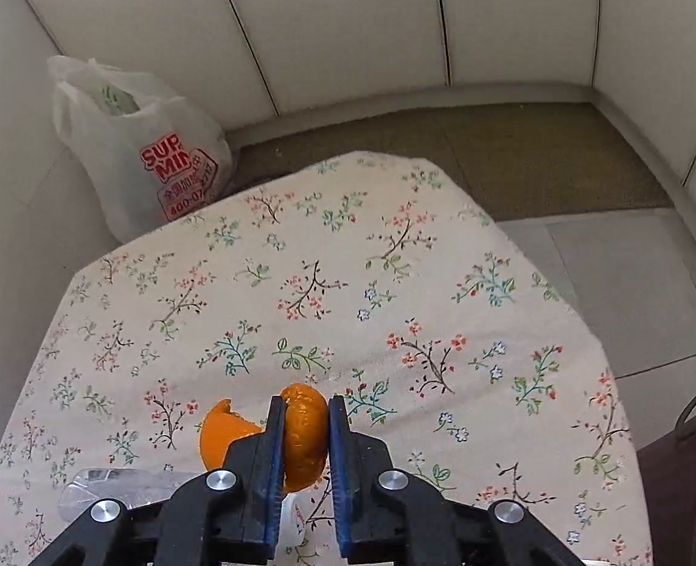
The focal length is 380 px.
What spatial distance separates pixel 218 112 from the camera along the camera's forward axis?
0.770 m

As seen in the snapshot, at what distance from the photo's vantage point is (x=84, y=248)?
2.056 feet

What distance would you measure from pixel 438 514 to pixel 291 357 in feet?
0.688

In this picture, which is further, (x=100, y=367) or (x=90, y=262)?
(x=90, y=262)

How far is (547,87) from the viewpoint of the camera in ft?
2.517

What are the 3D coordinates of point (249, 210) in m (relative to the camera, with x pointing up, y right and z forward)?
(0.075, -0.098, 0.366)

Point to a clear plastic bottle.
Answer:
[114, 487]

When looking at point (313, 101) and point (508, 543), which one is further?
point (313, 101)

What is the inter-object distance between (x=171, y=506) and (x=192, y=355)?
9.36 inches

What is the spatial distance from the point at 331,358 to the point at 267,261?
113 mm

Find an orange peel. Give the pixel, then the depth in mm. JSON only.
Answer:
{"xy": [303, 442], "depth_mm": 106}

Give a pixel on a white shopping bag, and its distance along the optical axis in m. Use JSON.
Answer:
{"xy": [145, 162], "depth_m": 0.618}

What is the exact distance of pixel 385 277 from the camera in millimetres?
291

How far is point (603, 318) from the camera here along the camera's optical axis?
0.492m

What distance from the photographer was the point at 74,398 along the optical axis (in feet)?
0.922

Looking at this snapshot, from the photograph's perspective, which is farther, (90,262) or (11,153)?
(90,262)

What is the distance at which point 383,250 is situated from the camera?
0.306m

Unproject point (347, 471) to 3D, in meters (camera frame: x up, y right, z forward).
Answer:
(-0.044, 0.001, 0.081)

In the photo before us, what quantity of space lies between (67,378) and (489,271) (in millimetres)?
411

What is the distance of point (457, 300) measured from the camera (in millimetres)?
268
